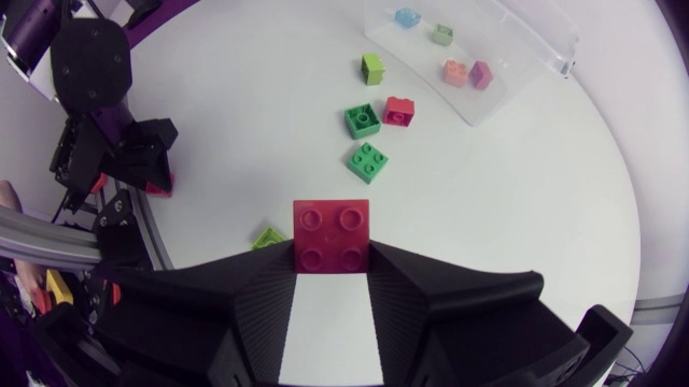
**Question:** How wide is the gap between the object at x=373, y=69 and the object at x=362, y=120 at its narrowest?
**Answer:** ~44 millimeters

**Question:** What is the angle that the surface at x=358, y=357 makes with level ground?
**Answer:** ~0°

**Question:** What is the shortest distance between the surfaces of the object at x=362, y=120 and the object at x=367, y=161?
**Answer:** ~14 millimeters

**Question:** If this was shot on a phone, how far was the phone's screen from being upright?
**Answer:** ~75°

